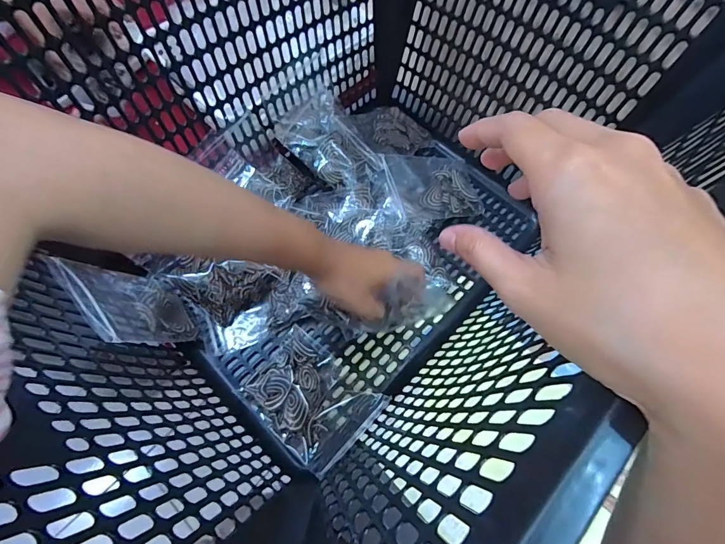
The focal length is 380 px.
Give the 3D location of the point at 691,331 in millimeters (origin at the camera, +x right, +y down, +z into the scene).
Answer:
(84, 15, 97)

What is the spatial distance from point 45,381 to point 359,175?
0.388m

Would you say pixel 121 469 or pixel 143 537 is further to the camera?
pixel 121 469

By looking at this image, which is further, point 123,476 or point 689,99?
point 689,99

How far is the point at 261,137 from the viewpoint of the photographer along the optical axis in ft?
1.550

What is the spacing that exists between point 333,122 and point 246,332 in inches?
11.39

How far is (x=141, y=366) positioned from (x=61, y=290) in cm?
8.5

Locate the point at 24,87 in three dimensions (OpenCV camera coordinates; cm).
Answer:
(-25.2, -13.7, 28.1)

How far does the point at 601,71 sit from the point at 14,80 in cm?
50.9

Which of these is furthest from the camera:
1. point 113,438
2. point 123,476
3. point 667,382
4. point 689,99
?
point 689,99

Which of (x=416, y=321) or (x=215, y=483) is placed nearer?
(x=215, y=483)

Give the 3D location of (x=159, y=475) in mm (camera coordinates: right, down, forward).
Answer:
(-114, 114, 212)

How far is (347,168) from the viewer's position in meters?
0.495

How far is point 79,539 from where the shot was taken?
0.142m

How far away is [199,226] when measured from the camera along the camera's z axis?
20.2 centimetres

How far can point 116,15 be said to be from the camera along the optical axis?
297 mm

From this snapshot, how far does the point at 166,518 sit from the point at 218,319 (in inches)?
10.32

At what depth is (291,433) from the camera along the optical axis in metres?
0.380

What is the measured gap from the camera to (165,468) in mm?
222

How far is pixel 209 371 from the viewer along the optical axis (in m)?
0.416

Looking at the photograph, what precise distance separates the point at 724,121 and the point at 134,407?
1.684ft

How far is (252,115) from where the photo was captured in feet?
1.469

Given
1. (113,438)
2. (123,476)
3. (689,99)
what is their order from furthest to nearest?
(689,99), (113,438), (123,476)
